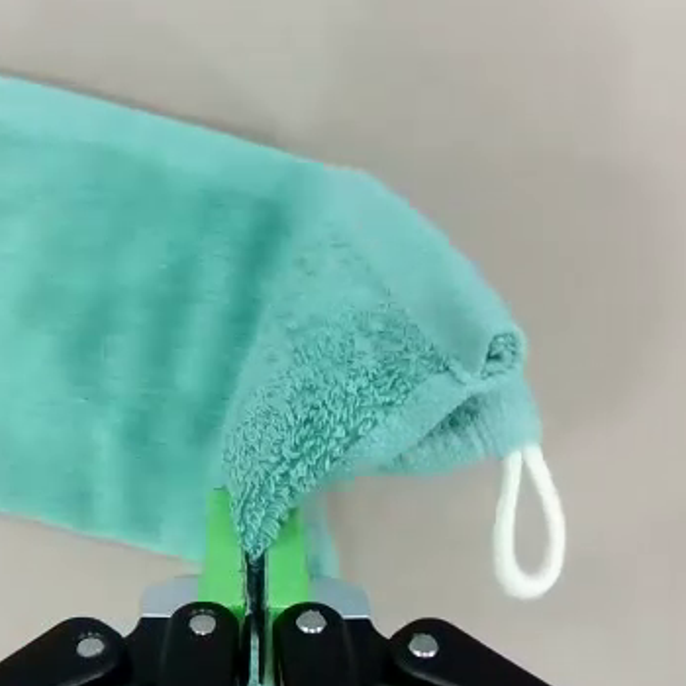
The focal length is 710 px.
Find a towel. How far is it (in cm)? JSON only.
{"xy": [118, 312], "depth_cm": 28.3}
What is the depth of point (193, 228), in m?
0.28
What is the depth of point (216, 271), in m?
0.28
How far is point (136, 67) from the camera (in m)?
0.27
